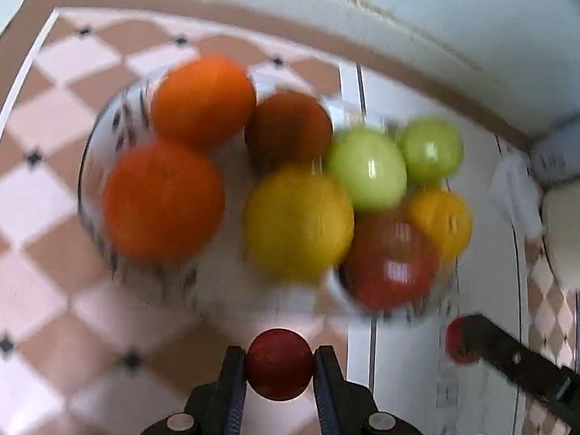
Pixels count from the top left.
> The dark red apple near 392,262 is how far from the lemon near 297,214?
Approximately 6.1 cm.
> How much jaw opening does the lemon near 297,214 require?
I'd estimate 5.8 cm.
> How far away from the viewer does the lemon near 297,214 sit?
Roughly 16.8 cm from the viewpoint.
